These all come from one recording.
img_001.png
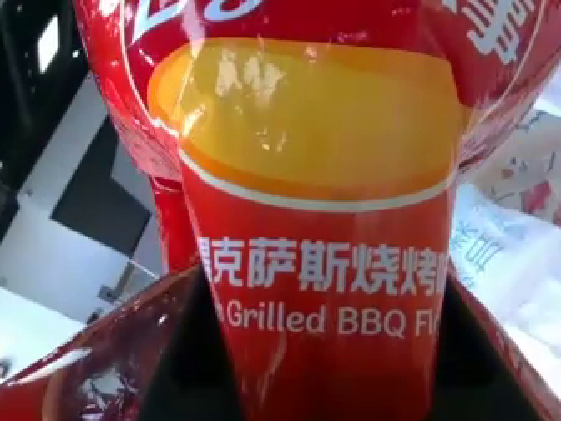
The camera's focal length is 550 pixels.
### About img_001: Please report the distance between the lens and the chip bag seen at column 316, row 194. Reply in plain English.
Somewhere near 7.1cm.

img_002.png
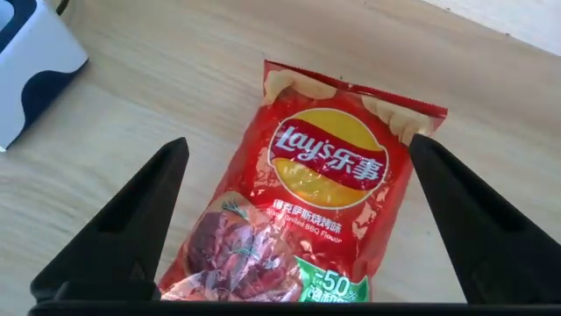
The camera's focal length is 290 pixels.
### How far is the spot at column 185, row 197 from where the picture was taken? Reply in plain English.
It's roughly 26.4cm from the lens.

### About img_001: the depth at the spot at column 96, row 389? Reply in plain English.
It's about 11.2cm away.

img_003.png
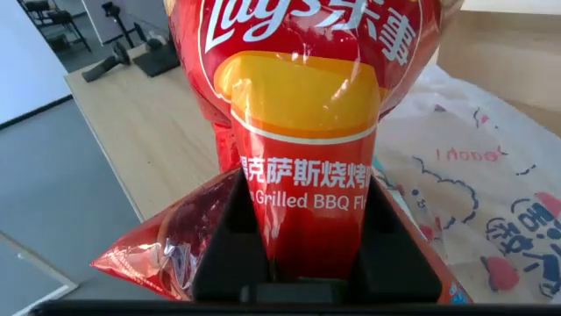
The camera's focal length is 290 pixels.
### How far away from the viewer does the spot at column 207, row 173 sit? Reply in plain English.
43.8cm, roughly.

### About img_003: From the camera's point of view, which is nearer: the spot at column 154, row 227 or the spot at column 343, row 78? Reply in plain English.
The spot at column 343, row 78 is nearer.

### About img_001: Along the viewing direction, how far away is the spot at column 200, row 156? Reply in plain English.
7.5cm from the camera.

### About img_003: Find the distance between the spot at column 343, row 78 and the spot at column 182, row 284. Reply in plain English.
Somewhere around 9.8cm.

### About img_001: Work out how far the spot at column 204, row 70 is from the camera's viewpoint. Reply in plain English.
The depth is 7.5cm.

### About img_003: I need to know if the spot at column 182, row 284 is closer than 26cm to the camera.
yes

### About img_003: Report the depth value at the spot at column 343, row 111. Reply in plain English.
6.7cm from the camera.

